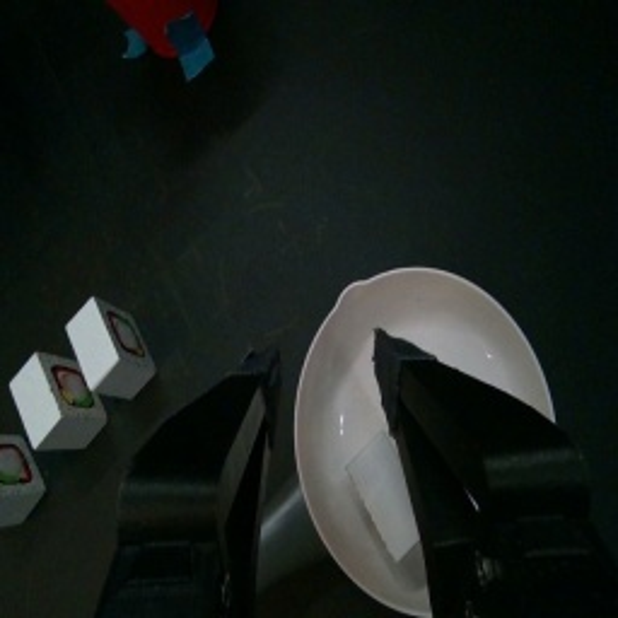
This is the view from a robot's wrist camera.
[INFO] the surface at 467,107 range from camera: 231 mm.
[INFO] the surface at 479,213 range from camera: 214 mm.
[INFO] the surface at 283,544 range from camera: 176 mm.
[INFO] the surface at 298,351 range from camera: 218 mm.
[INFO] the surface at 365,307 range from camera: 199 mm.
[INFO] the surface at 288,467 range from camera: 205 mm.
